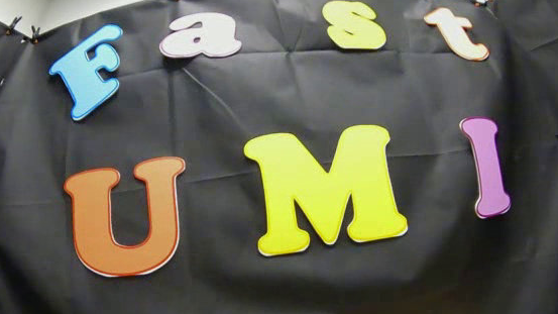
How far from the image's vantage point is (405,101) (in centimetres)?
79.3

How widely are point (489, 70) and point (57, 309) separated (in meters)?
1.42

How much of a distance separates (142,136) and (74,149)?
0.629 ft

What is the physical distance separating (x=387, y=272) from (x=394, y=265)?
23 millimetres

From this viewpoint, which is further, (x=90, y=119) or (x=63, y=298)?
(x=90, y=119)

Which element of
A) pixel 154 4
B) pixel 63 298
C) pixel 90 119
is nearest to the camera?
pixel 63 298

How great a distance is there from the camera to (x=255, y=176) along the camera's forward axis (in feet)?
2.25

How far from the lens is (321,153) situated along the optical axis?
714 mm

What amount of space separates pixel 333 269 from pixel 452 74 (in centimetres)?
72.3

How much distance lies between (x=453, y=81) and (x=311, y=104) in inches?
17.95

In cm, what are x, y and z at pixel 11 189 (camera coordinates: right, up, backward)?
(-68.9, -4.4, -63.0)

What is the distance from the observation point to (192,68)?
77.1 cm

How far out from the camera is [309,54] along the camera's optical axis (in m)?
0.81

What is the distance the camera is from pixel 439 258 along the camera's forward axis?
645 mm

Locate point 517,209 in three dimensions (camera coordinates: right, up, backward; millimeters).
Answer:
(627, -103, -671)

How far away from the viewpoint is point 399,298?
617mm

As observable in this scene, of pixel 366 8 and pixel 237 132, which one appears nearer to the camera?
pixel 237 132

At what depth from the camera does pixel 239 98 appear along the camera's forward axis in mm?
743

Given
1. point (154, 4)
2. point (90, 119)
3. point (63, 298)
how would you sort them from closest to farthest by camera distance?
point (63, 298) < point (90, 119) < point (154, 4)

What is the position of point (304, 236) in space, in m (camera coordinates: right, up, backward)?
(0.054, -0.185, -0.646)

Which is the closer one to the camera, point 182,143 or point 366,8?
point 182,143

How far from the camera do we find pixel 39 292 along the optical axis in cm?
54.8

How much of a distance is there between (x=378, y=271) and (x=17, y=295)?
2.892ft
